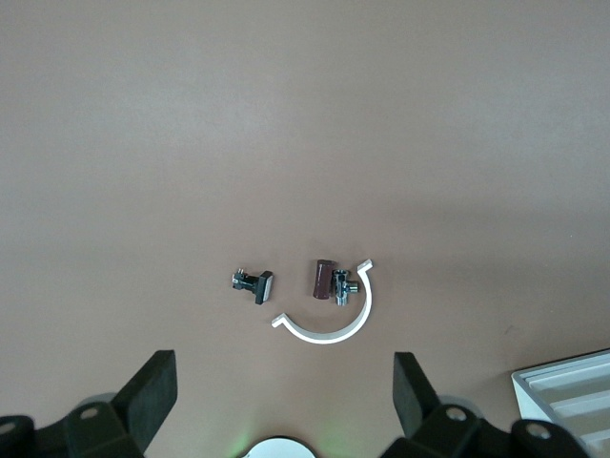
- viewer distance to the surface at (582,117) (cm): 55.2
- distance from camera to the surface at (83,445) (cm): 9.3
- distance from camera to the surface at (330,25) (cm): 54.4
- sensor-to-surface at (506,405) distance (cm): 66.0
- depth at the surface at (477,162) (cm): 57.5
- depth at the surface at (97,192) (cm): 61.7
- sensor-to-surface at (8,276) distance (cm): 65.8
